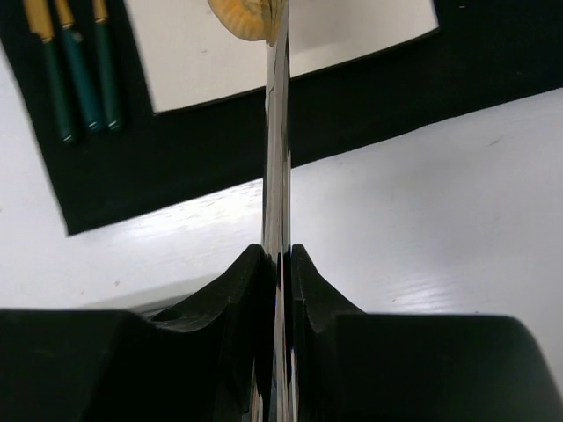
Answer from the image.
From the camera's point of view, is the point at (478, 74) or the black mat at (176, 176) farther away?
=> the black mat at (176, 176)
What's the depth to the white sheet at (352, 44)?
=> 0.240 m
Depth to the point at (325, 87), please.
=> 0.251 m
